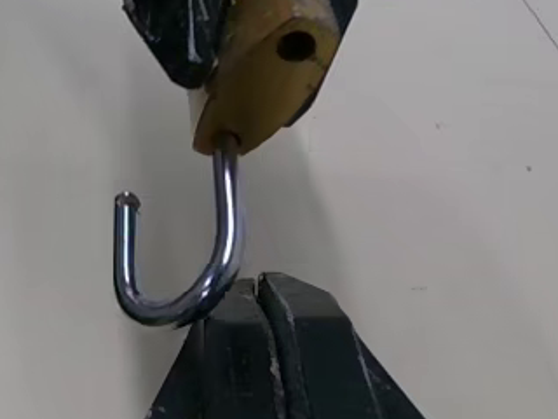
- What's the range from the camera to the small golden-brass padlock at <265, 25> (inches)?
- Maybe 3.3 inches.
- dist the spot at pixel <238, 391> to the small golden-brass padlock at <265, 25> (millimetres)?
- Around 43 millimetres, point to point.
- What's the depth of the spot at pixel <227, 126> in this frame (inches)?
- The depth is 3.9 inches.
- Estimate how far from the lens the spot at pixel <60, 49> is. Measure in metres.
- Close to 0.278 metres.
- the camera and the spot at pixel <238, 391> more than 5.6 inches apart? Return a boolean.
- false
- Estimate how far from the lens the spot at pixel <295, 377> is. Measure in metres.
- I'd estimate 0.069 metres.
